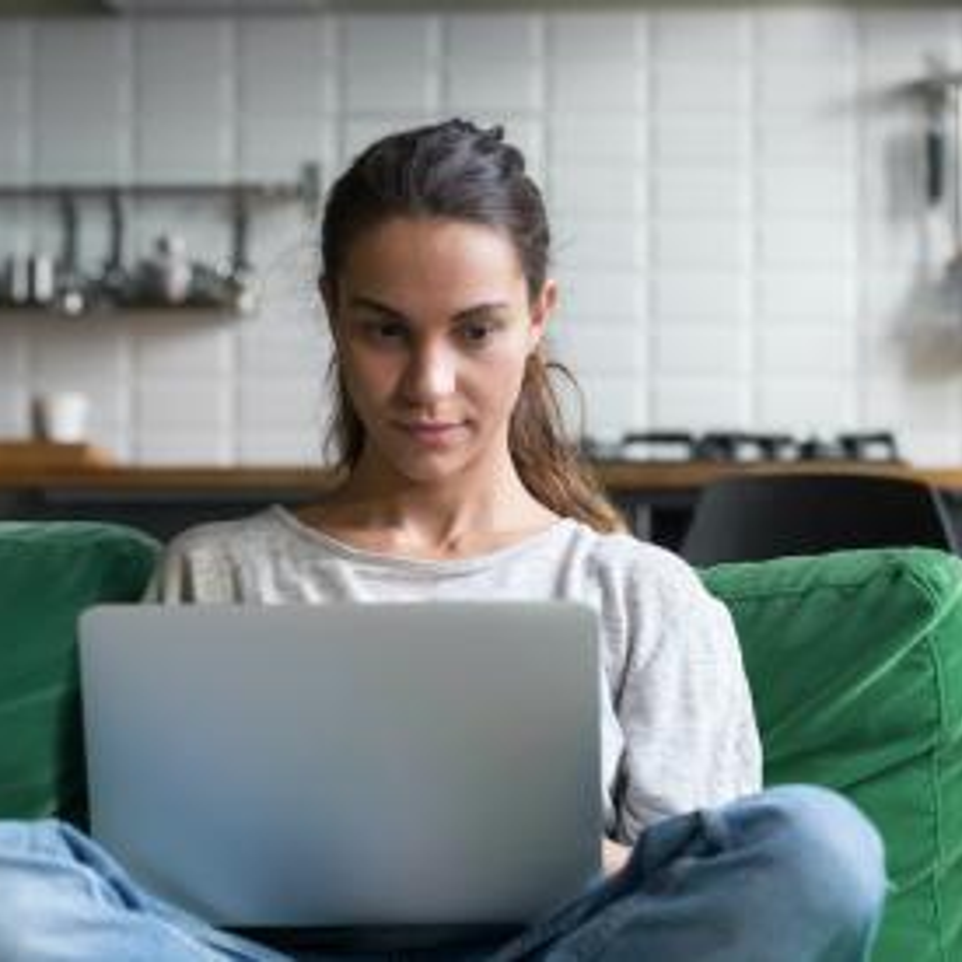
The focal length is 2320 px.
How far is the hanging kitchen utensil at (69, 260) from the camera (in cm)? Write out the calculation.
Edges: (66, 192), (73, 315)
Actual span ≈ 24.7 cm
Span in the image = √((73 − 66)² + (315 − 192)²) = 123 px
Distance from the camera = focal length × actual span / span in the image = 2320 × 24.7 / 123 = 465.9 cm
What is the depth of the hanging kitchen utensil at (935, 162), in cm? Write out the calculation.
Edges: (937, 108), (937, 204)
Actual span ≈ 19.1 cm
Span in the image = 204 − 108 = 96 px
Distance from the camera = focal length × actual span / span in the image = 2320 × 19.1 / 96 = 461.6 cm
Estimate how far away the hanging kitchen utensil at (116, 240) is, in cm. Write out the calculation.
Edges: (118, 190), (114, 305)
Actual span ≈ 23.1 cm
Span in the image = √((118 − 114)² + (305 − 190)²) = 115 px
Distance from the camera = focal length × actual span / span in the image = 2320 × 23.1 / 115 = 466.0 cm
